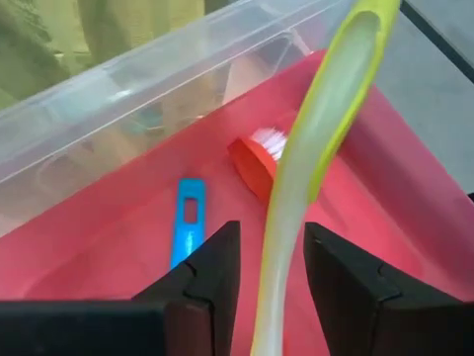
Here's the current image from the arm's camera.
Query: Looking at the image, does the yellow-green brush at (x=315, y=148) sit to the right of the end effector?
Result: Yep.
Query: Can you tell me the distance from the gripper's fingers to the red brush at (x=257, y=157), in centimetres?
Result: 9.8cm.
